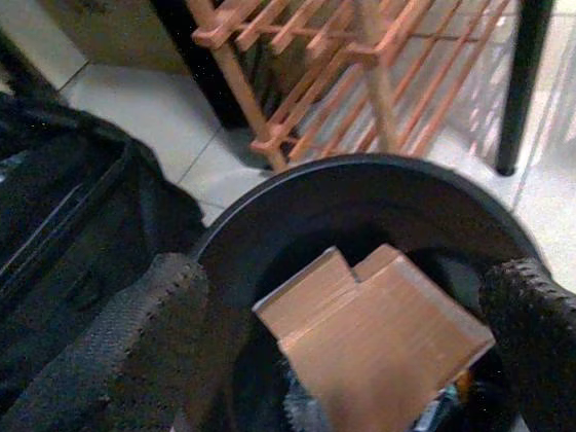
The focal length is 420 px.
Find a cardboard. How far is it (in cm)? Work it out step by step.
Location: (389, 346)
Endpoints: (306, 267), (419, 415)
Size in the image = √((419 − 306)² + (415 − 267)²) = 186 px
True size ≈ 15.7 cm
Distance = focal length × true size ÷ size in the image = 420 × 15.7 ÷ 186 = 35.5 cm
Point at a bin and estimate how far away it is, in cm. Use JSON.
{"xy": [352, 170], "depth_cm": 31.7}
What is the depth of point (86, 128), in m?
0.496
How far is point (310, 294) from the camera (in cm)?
39.0
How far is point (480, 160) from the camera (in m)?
0.587
